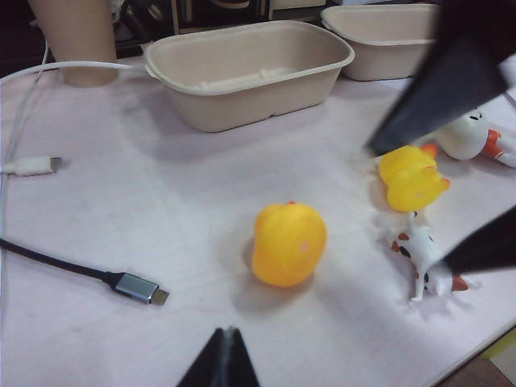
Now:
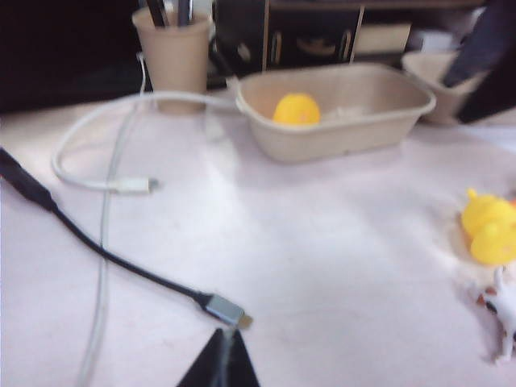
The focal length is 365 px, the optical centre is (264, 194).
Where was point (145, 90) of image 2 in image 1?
[47, 61]
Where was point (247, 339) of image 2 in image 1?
[163, 313]
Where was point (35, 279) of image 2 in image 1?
out of view
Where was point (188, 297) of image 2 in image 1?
[96, 279]
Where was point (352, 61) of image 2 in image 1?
[271, 16]
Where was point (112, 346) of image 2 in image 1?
[12, 340]
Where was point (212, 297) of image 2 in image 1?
[122, 276]
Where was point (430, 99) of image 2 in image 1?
[350, 52]
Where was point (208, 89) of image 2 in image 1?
[120, 56]
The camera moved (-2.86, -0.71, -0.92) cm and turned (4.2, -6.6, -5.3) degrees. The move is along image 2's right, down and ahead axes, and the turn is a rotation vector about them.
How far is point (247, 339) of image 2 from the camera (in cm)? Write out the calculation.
In image 1: (163, 313)
Lens distortion: small
Corrected for the turn = (163, 313) rotated by (-4.2, 6.6, 5.3) degrees = (193, 332)
Parallax in x = 193 - 247 = -54 px
Pixels from centre = 193 - 264 = -71 px
Depth = (focal length * move right - pixels from centre * move ahead) / parallax = (365 * (-2.86) - (-71) * (-0.92)) / (-54) = (-1043.9 - 65.32) / (-54) = -1109.22 / (-54) = 20.5 cm
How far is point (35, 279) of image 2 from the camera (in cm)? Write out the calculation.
In image 1: out of view, so can't triangulate
Depth by eye ~ 23.1 cm
